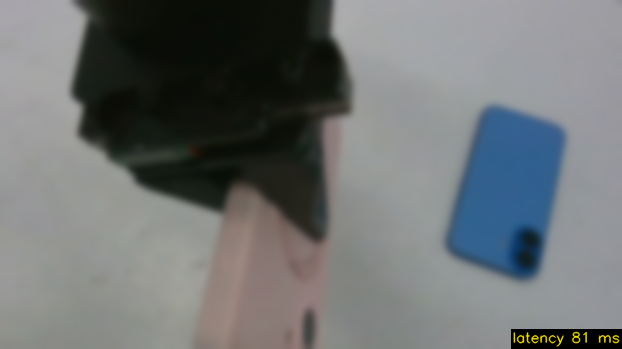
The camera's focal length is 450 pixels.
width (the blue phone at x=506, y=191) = 0.067 m
